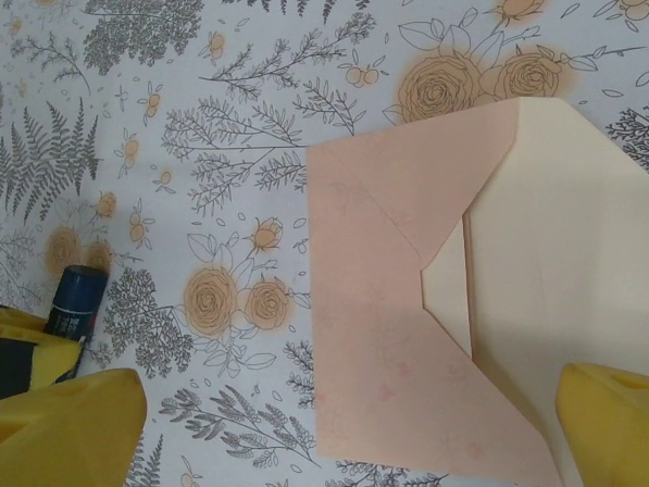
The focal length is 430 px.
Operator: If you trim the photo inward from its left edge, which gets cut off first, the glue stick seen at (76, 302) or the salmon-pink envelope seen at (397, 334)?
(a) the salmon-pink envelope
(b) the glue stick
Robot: (b) the glue stick
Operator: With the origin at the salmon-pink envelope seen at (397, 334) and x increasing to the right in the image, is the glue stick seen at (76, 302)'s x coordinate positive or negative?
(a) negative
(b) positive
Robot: (a) negative
